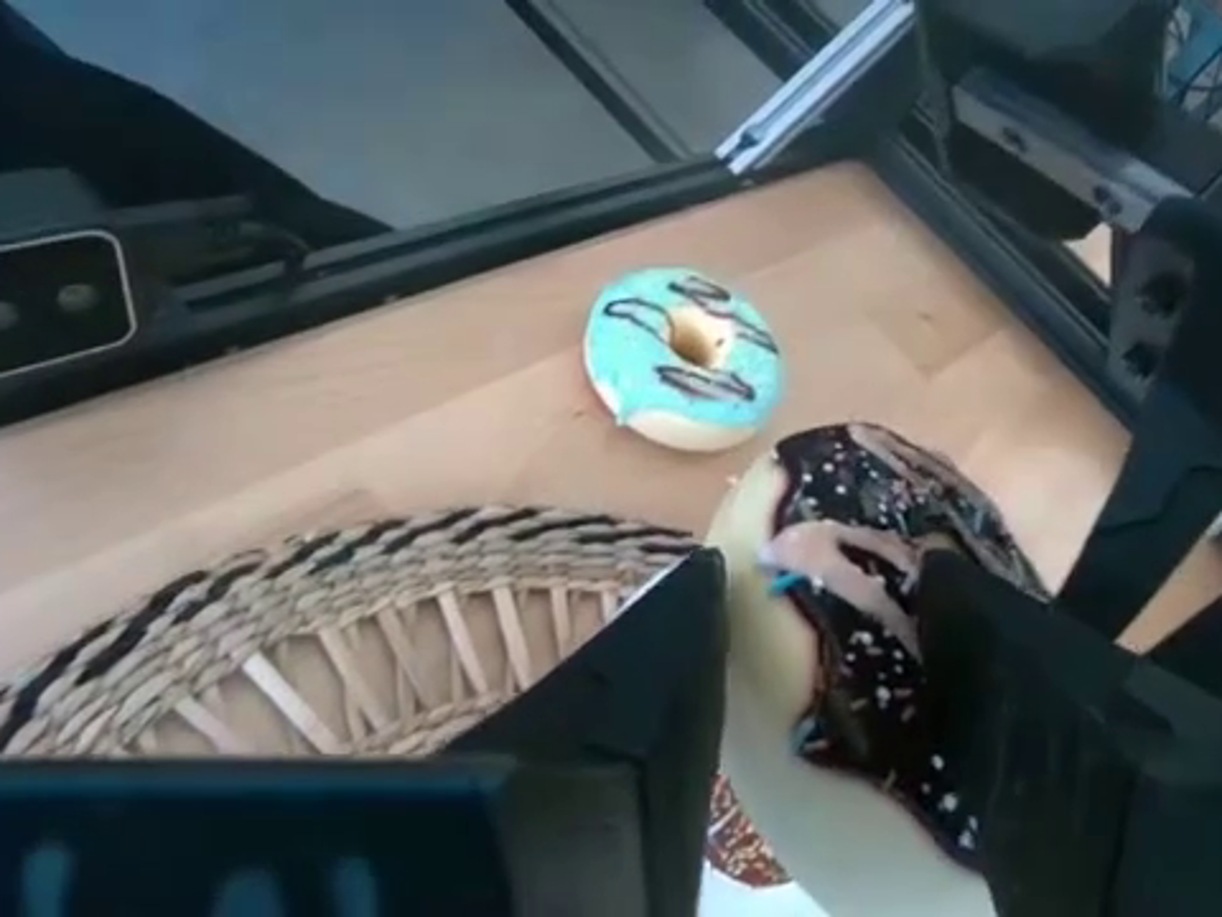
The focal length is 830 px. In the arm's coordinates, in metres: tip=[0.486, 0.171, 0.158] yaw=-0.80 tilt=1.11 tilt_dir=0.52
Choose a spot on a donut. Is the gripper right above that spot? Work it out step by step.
Donut: pixel (683, 355)
Spot straight below the gripper: (815, 596)
Error right in the image ≈ 0.033 m, ignoring height (the point only appears left of the landing spot because of the viewpoint)
Error up in the image ≈ 0.189 m
Image right, in the arm's axes = (cos(yaw), sin(yaw)) = (cos(-0.80), sin(-0.80)) = (0.697, -0.717)
Image up, in the arm's axes = (-sin(yaw), cos(yaw)) = (0.717, 0.697)
Move = error right × image right + error up × image up = 0.033 × (0.697, -0.717) + 0.189 × (0.717, 0.697) = (0.159, 0.108) m
Goal = tip + move = (0.486, 0.171) + (0.159, 0.108) = (0.645, 0.279) m
Distance to move = √(0.159² + 0.108²) = 0.192 m
Lined up (within 0.02 m)? 0.192 ≥ 0.02, so no
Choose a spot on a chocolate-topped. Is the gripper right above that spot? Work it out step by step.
Chocolate-topped: pixel (879, 500)
Spot straight below the gripper: (815, 596)
Error right in the image ≈ 0.008 m
Error up in the image ≈ 0.014 m
Image right, in the arm's axes = (cos(yaw), sin(yaw)) = (cos(-0.80), sin(-0.80)) = (0.697, -0.717)
Image up, in the arm's axes = (-sin(yaw), cos(yaw)) = (0.717, 0.697)
Move = error right × image right + error up × image up = 0.008 × (0.697, -0.717) + 0.014 × (0.717, 0.697) = (0.016, 0.004) m
Goal = tip + move = (0.486, 0.171) + (0.016, 0.004) = (0.502, 0.175) m
Distance to move = √(0.016² + 0.004²) = 0.016 m
Lined up (within 0.02 m)? 0.016 < 0.02, so yes
